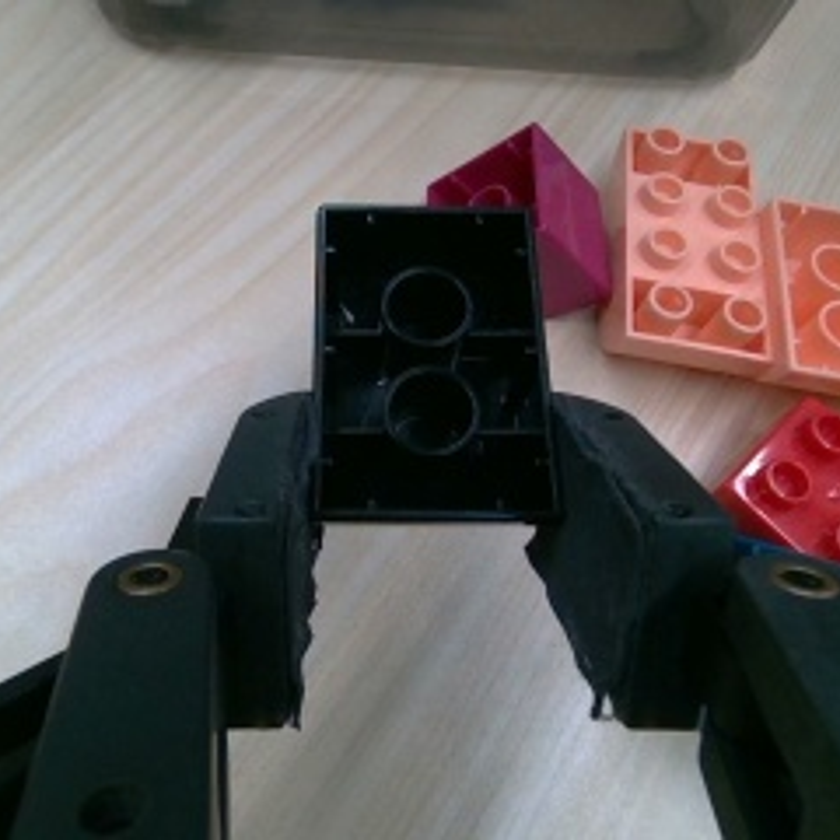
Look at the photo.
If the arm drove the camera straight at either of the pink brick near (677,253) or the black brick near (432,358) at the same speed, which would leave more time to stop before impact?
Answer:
the pink brick
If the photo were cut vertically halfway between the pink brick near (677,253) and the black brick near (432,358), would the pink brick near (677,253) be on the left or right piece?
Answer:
right
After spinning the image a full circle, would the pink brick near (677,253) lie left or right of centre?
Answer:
right
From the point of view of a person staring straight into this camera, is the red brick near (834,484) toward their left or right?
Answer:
left
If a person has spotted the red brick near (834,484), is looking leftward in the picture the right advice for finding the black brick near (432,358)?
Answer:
yes
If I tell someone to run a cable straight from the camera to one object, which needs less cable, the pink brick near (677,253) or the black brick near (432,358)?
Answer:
the black brick
